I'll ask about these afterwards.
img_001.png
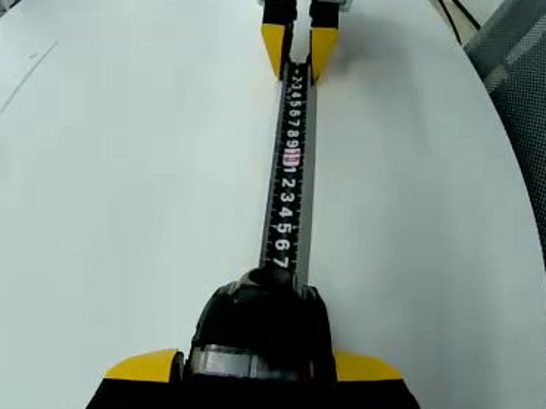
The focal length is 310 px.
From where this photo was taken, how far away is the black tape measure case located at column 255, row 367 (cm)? 8.0 centimetres
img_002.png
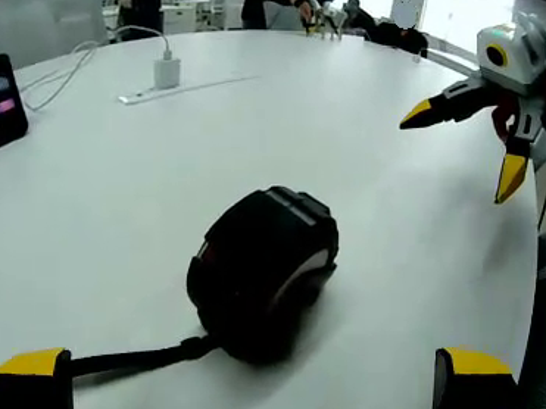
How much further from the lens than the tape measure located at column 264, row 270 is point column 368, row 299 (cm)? 8.5 centimetres
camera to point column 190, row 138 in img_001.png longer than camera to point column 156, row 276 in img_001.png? yes
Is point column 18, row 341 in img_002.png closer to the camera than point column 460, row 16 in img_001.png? yes
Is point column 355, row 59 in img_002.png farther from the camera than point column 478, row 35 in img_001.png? yes
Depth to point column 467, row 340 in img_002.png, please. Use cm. 19.0 centimetres
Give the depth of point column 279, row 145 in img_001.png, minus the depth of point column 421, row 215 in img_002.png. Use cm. -9.0 centimetres
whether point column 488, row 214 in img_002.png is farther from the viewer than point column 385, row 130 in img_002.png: no
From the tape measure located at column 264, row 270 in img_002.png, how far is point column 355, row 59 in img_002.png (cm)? 107.8 centimetres
